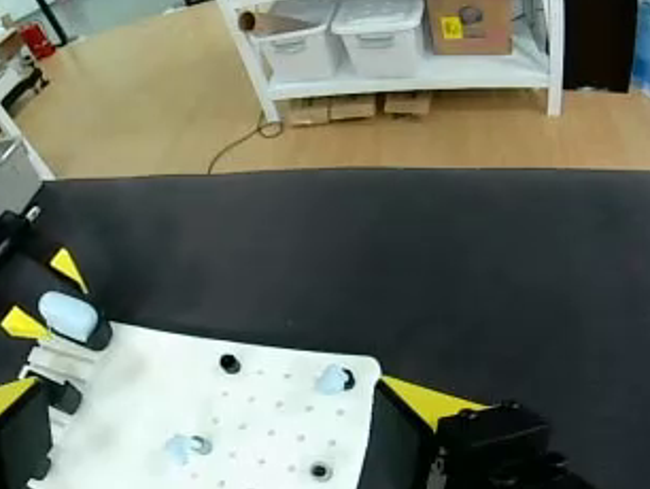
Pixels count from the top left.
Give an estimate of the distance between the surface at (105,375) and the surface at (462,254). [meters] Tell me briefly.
0.288 metres
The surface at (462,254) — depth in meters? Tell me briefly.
0.327 metres or so.
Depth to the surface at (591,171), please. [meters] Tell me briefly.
0.343 metres from the camera.
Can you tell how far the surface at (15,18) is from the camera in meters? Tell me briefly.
3.397 metres from the camera.
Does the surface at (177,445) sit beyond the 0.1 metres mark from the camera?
Yes
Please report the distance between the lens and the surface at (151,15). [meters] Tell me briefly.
The depth is 3.359 metres.
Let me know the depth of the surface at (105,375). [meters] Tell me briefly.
Around 0.310 metres.
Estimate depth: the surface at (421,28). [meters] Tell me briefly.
Estimated at 1.461 metres.
